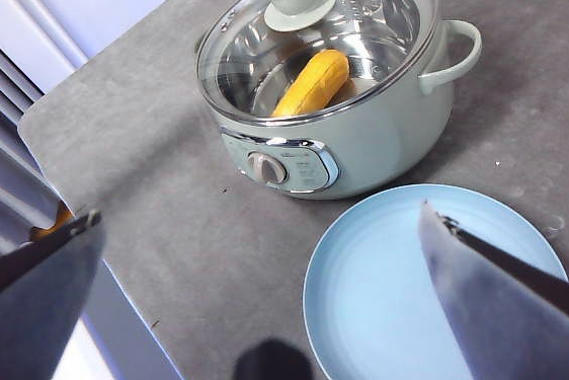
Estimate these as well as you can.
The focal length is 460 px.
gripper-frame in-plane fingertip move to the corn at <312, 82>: Right: 4.9 centimeters; down: 4.8 centimeters
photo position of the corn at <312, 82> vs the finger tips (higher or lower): Higher
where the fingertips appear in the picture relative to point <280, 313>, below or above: Above
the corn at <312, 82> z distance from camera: 47.5 centimeters
